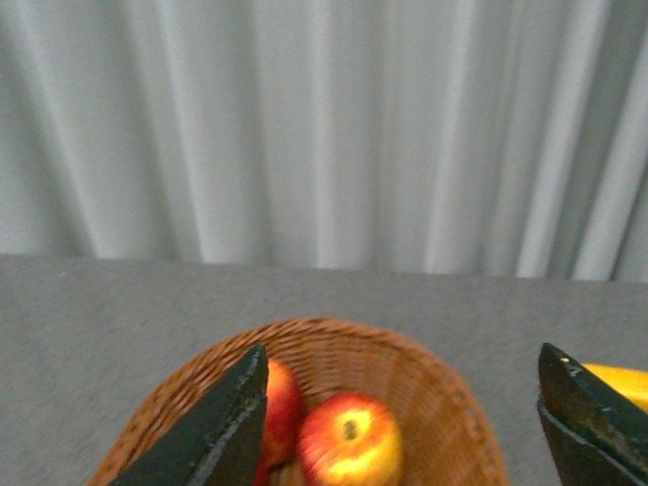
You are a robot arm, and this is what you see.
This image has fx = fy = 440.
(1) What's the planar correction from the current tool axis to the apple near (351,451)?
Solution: 1.1 centimetres to the left, 16.3 centimetres down
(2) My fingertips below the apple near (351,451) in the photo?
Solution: no
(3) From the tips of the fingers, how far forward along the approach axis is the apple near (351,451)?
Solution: 9.4 centimetres
